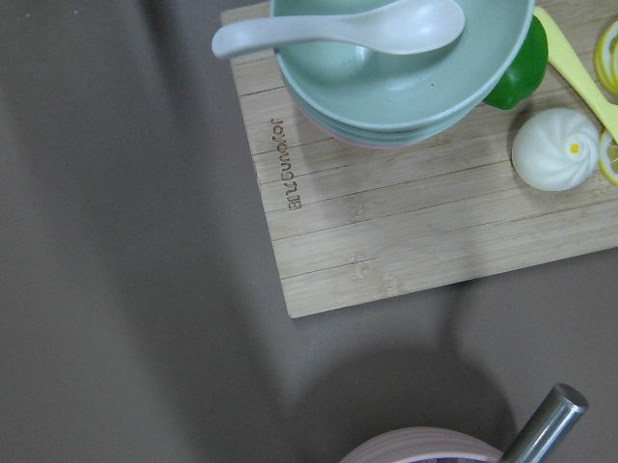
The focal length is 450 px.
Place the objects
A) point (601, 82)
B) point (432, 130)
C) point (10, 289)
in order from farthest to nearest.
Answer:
1. point (10, 289)
2. point (601, 82)
3. point (432, 130)

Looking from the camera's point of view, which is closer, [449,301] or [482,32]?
[482,32]

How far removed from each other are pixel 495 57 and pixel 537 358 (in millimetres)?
261

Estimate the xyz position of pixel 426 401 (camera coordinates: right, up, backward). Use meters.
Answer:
(0.097, -0.144, -0.375)

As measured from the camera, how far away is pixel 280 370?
37.1 centimetres

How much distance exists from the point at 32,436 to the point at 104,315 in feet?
0.400

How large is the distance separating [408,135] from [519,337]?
22.4cm

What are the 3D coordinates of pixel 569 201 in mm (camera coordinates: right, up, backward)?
(202, 23, -348)

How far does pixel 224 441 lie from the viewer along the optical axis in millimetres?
375

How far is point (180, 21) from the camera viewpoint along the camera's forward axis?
13.69 inches

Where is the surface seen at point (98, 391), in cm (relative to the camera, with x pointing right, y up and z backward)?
(-17.6, -13.4, -37.1)

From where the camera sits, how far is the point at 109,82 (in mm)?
351

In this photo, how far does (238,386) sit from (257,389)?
0.051 feet

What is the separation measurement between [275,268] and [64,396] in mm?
207

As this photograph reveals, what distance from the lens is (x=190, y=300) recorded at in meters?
0.366

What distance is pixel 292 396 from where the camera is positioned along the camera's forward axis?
1.223 feet

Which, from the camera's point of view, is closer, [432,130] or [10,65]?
[432,130]

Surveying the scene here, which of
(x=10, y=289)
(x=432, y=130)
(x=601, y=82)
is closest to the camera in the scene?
(x=432, y=130)

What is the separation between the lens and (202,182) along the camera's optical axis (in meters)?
0.358

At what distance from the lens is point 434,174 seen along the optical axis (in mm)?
344

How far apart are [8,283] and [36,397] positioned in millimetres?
99

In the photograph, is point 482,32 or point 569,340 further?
point 569,340

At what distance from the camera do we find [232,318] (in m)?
0.367
